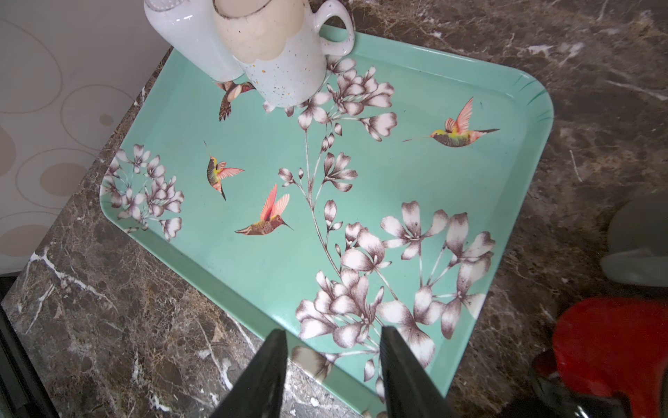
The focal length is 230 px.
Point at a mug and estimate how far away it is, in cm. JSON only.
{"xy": [272, 39], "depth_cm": 19.9}
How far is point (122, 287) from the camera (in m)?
0.292
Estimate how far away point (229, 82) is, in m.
0.308
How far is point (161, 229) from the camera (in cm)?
29.0
